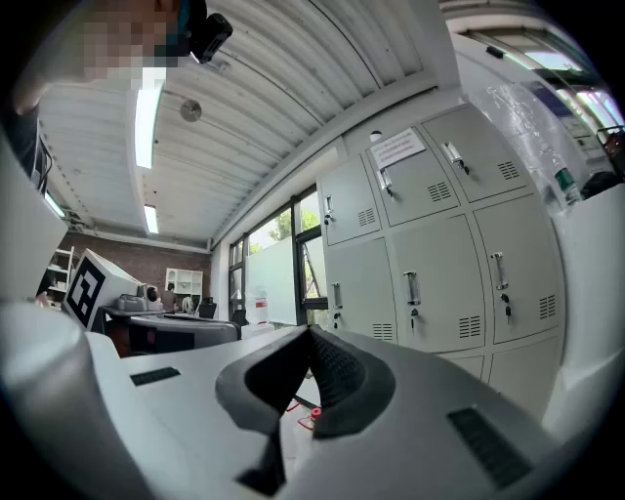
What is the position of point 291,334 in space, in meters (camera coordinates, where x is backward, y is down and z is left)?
(-0.093, 0.056, 0.013)

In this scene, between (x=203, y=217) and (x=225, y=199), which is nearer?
(x=225, y=199)

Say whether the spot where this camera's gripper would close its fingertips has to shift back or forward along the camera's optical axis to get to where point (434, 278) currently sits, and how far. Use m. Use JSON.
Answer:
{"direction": "forward", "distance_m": 0.277}

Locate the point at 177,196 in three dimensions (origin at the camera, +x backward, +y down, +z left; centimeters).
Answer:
(-199.6, -99.3, 237.5)

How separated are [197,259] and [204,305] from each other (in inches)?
64.42

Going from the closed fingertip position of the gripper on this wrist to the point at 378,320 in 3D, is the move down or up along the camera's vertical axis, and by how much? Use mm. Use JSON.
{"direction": "down", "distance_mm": 193}

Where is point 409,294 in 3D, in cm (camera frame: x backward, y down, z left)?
(-42.8, 13.9, -32.8)

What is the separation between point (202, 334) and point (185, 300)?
14.326 ft

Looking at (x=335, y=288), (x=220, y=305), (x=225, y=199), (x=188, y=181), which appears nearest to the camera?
(x=335, y=288)

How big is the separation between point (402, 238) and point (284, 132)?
1.768 m

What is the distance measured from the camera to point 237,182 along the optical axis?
207.7cm

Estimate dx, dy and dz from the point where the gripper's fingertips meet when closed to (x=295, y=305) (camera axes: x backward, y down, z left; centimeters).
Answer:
(-163.8, 59.2, 18.4)

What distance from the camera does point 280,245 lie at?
86.73 inches

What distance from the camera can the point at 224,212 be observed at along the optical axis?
2778 mm

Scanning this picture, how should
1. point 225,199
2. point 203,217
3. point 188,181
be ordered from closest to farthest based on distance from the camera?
point 188,181, point 225,199, point 203,217

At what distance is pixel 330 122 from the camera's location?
1.298m

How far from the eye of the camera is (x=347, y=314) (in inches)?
21.84

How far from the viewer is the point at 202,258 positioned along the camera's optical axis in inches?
147.70

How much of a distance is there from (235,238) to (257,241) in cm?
97.2

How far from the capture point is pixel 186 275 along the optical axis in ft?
10.859

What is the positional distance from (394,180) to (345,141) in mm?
1173

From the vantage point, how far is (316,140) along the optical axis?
139.9 cm

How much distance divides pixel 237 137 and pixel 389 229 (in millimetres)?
1899

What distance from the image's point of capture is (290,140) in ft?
5.045

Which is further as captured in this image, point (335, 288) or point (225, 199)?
point (225, 199)

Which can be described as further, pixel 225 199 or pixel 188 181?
pixel 225 199

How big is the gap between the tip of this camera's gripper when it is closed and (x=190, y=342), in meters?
0.103
